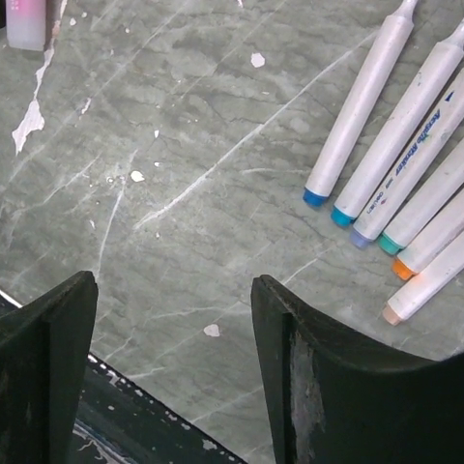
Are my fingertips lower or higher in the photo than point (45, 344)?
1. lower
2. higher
2
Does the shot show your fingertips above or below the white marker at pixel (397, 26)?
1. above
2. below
2
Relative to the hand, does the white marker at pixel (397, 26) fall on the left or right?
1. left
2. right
2
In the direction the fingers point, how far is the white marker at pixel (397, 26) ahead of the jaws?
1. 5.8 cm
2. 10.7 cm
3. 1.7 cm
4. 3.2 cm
2
